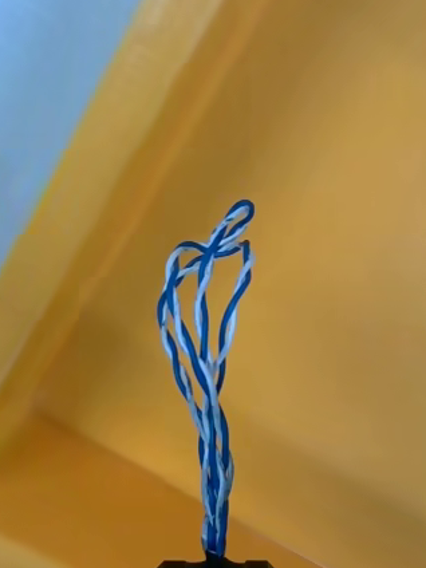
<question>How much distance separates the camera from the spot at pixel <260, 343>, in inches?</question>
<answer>about 8.5 inches</answer>
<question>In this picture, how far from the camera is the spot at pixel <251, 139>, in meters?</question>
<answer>about 0.196 meters</answer>
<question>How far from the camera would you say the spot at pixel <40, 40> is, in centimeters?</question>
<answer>about 19.1 centimeters</answer>
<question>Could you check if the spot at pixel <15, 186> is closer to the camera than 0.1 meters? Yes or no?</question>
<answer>no</answer>
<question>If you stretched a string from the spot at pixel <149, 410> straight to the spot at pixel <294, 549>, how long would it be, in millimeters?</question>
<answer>about 99 millimeters</answer>
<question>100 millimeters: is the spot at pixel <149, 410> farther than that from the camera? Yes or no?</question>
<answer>yes</answer>
